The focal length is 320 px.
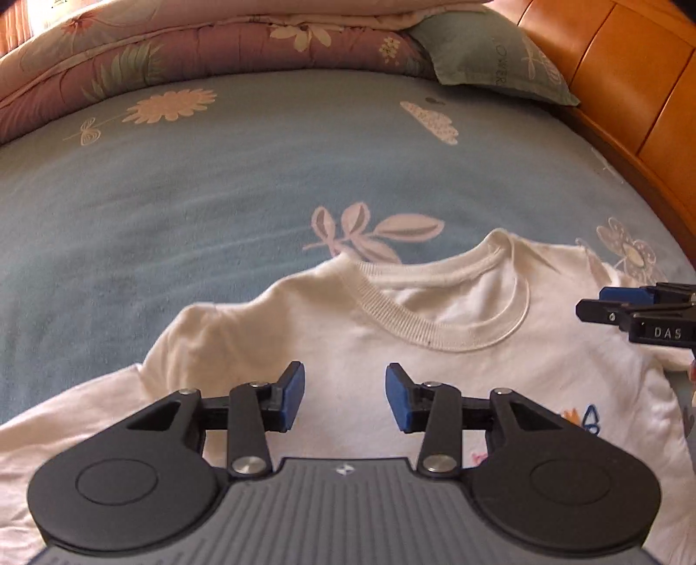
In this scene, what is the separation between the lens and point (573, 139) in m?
0.56

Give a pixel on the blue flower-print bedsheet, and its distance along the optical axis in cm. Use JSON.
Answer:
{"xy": [218, 209], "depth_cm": 25.6}

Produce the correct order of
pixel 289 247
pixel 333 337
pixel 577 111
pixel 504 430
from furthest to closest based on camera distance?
1. pixel 577 111
2. pixel 289 247
3. pixel 333 337
4. pixel 504 430

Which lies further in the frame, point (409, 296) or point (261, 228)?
point (261, 228)

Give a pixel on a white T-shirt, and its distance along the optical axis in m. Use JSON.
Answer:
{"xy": [450, 367], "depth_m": 0.197}

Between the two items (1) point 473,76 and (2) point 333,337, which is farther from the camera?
(1) point 473,76

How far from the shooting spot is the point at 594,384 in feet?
0.64

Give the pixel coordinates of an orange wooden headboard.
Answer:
[631,78]

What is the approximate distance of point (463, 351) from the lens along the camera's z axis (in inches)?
8.01

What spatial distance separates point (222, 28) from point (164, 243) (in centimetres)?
49.8

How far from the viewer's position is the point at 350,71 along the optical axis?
0.53m

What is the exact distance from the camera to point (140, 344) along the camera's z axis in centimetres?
17.8

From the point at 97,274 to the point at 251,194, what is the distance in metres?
0.15

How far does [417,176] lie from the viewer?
1.046 feet

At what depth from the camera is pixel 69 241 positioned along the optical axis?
0.21 m

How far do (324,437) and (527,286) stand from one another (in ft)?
0.67

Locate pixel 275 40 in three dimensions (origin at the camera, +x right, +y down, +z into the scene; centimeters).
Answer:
(-12.9, -47.5, 46.1)

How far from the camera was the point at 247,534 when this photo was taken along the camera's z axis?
0.04 m

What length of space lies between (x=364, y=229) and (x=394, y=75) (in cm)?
50.6

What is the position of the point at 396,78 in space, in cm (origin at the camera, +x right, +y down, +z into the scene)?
(10.6, -43.7, 54.7)
